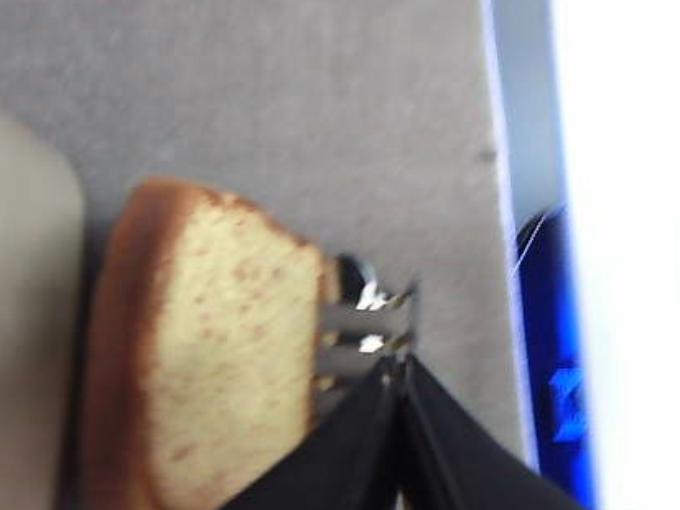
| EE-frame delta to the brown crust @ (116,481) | 0.077 m to the left, 0.065 m down, 0.053 m forward |
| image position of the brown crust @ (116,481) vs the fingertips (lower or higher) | lower |
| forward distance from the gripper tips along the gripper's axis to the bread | 0.082 m |
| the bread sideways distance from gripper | 0.059 m to the left |
